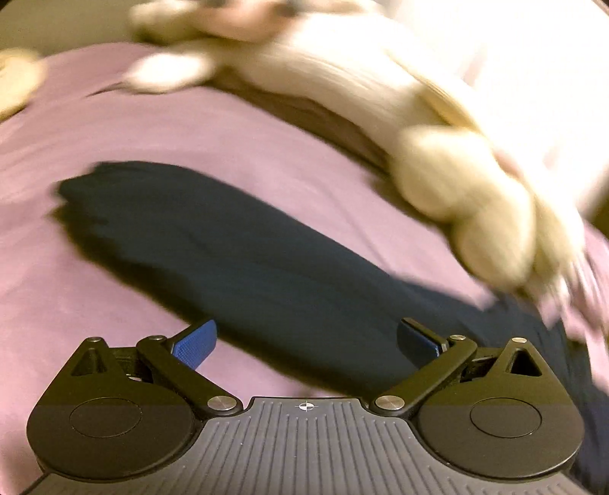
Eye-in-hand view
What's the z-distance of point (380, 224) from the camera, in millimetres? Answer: 408 millimetres.
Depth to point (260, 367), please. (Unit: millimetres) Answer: 183 millimetres.
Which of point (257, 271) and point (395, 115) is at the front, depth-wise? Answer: Point (257, 271).
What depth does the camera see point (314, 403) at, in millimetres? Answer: 63 millimetres.
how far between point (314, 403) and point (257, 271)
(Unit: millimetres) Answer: 156 millimetres.
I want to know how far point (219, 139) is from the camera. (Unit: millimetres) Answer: 407 millimetres.
